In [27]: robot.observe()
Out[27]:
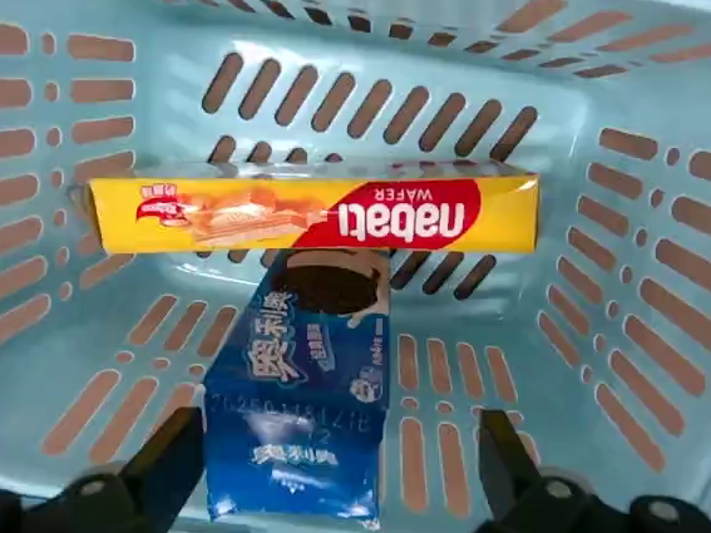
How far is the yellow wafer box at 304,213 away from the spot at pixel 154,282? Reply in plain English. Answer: A string stretched from the yellow wafer box at 304,213 to the spot at pixel 154,282 would measure 6.0 inches.
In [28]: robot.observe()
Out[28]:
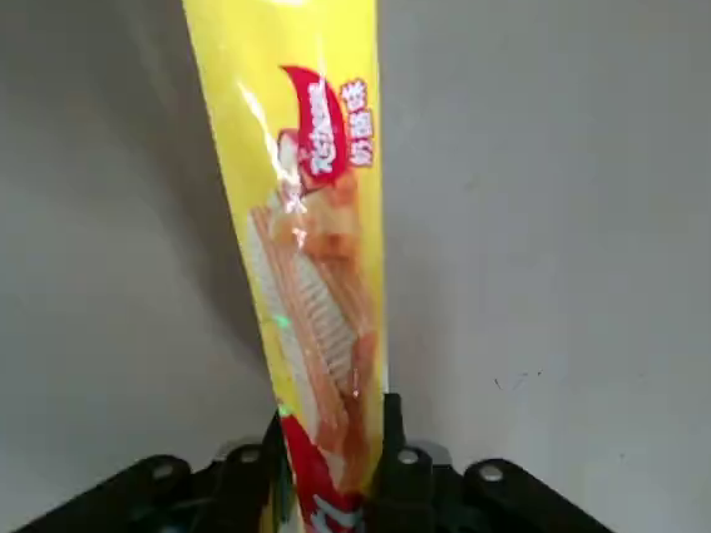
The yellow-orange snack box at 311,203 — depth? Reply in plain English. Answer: The camera depth at the yellow-orange snack box at 311,203 is 3.2 inches.
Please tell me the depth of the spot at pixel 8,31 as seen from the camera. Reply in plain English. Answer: The spot at pixel 8,31 appears at a camera distance of 6.0 inches.
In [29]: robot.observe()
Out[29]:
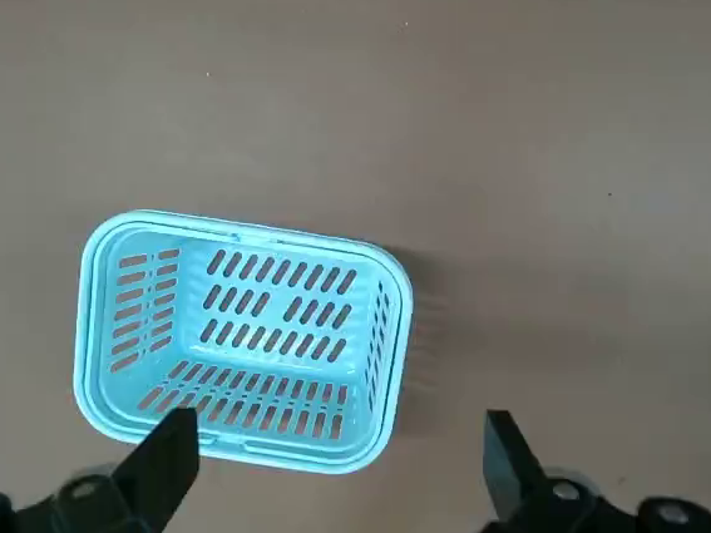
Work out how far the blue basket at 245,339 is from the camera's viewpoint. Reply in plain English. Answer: The camera is separated from the blue basket at 245,339 by 26.0 inches.
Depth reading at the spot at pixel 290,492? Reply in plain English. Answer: The distance from the camera to the spot at pixel 290,492 is 27.1 inches.
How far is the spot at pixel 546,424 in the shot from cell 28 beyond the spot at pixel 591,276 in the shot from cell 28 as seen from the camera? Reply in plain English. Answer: The spot at pixel 546,424 in the shot from cell 28 sits deeper in the scene than the spot at pixel 591,276 in the shot from cell 28, by 2.9 inches.
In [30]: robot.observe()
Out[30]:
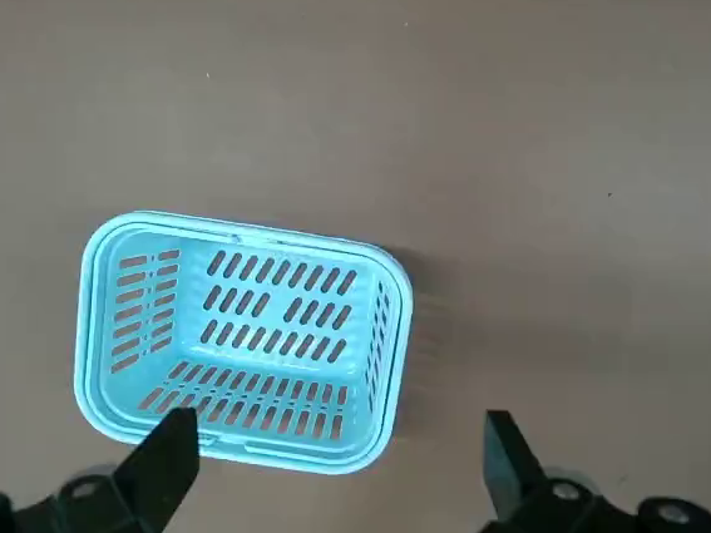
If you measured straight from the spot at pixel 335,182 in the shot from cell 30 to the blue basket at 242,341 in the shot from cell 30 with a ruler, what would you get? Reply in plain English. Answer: Going straight from the spot at pixel 335,182 in the shot from cell 30 to the blue basket at 242,341 in the shot from cell 30 covers 9.7 inches.
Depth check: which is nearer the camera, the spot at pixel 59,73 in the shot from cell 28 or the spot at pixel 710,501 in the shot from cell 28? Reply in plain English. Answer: In the comparison between the spot at pixel 59,73 in the shot from cell 28 and the spot at pixel 710,501 in the shot from cell 28, the closer to the camera is the spot at pixel 59,73 in the shot from cell 28.
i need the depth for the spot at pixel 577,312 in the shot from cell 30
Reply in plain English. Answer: The camera is separated from the spot at pixel 577,312 in the shot from cell 30 by 24.9 inches.
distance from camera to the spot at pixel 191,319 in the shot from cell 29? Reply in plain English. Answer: The spot at pixel 191,319 in the shot from cell 29 lies at roughly 26.0 inches from the camera.
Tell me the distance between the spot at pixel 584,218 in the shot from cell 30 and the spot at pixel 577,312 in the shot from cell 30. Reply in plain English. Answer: The 3D distance between the spot at pixel 584,218 in the shot from cell 30 and the spot at pixel 577,312 in the shot from cell 30 comes to 4.9 inches.
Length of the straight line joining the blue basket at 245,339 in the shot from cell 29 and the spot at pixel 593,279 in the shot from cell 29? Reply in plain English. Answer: Measured in 3D, the distance from the blue basket at 245,339 in the shot from cell 29 to the spot at pixel 593,279 in the shot from cell 29 is 18.4 inches.
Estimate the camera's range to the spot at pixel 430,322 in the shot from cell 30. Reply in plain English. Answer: From where the picture was taken, the spot at pixel 430,322 in the shot from cell 30 is about 25.4 inches away.
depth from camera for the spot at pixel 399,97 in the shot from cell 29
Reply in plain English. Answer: Relative to the camera, the spot at pixel 399,97 in the shot from cell 29 sits at a depth of 24.0 inches.
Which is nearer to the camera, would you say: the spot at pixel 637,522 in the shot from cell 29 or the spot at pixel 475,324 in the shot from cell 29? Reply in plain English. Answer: Depth-wise, of the spot at pixel 637,522 in the shot from cell 29 and the spot at pixel 475,324 in the shot from cell 29, the nearer is the spot at pixel 637,522 in the shot from cell 29.
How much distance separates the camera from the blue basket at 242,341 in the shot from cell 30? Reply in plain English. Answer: The blue basket at 242,341 in the shot from cell 30 sits 26.1 inches from the camera.
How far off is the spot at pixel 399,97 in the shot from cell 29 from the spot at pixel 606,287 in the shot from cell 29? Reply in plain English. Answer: distance from the spot at pixel 606,287 in the shot from cell 29 to the spot at pixel 399,97 in the shot from cell 29 is roughly 14.4 inches
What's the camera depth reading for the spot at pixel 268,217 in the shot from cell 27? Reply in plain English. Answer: Looking through the camera, the spot at pixel 268,217 in the shot from cell 27 is about 8.3 inches away.
